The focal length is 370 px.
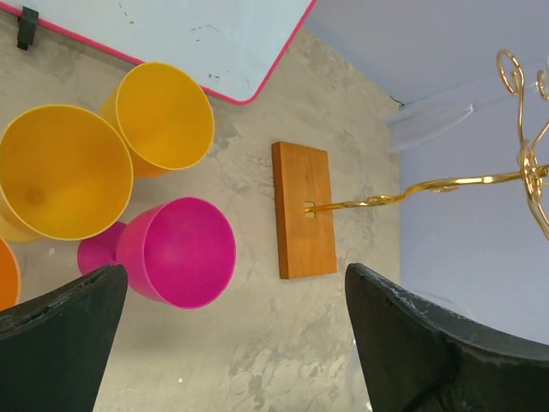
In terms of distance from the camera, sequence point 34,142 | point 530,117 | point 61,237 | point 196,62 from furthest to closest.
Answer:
point 530,117 → point 196,62 → point 34,142 → point 61,237

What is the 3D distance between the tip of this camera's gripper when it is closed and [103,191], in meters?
0.171

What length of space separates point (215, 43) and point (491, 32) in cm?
55.0

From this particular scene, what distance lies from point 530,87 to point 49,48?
0.851 m

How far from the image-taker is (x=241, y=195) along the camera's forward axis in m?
0.533

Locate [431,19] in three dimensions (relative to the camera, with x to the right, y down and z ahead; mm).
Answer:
(279, -333, 672)

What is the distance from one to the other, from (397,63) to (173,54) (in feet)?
1.795

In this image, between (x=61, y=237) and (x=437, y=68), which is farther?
(x=437, y=68)

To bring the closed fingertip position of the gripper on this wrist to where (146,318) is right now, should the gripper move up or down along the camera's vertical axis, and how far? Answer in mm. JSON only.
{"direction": "down", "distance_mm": 101}

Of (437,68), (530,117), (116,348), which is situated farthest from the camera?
(437,68)

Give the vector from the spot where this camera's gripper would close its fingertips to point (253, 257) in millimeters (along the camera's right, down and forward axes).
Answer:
(-15, 49, 386)

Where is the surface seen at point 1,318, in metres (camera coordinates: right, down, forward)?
(-0.065, 0.027, 0.083)

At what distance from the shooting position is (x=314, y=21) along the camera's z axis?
27.30 inches

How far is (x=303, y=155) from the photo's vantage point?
0.611m

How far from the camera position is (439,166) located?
0.854m

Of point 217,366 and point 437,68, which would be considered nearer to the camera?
point 217,366

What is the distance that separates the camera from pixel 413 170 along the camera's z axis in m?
0.893

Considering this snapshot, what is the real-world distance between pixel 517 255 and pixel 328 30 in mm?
551

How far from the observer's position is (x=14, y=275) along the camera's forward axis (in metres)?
0.194

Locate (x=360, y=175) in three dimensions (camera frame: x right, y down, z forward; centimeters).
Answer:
(17.5, -6.2, 76.6)

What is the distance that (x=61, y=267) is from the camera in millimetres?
354

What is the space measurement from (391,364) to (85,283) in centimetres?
9.4

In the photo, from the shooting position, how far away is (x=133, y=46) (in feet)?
1.301

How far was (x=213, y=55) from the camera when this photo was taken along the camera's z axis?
0.441m

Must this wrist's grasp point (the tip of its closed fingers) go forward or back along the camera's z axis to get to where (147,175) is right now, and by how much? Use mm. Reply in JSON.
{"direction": "forward", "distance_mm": 145}

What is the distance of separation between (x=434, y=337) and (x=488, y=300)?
0.755 meters

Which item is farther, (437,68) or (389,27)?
(437,68)
